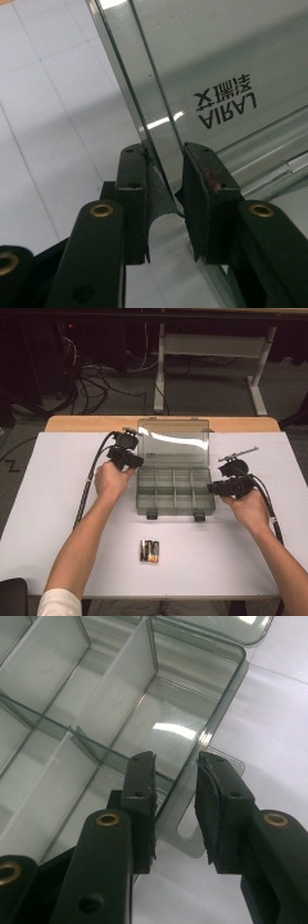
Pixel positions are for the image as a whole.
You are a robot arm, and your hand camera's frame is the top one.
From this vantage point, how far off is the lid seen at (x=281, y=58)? 16.9 centimetres.
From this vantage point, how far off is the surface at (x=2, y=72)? 15.5 centimetres.
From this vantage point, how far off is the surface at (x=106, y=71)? 16.2 centimetres.
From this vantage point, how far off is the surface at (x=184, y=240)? 13.4 centimetres.
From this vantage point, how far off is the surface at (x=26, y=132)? 14.5 centimetres.
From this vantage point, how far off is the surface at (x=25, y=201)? 13.3 centimetres.
